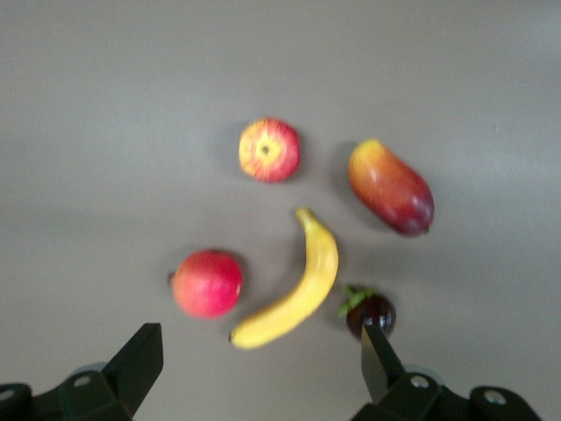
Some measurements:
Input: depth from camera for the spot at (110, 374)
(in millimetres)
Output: Maybe 114 millimetres.
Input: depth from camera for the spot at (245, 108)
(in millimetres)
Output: Maybe 406 millimetres.
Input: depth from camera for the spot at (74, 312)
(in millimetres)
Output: Maybe 453 millimetres.
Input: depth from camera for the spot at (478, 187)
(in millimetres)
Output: Maybe 409 millimetres.
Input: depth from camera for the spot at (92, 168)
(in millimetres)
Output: Maybe 423 millimetres.
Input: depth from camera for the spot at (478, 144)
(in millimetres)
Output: Maybe 402 millimetres.
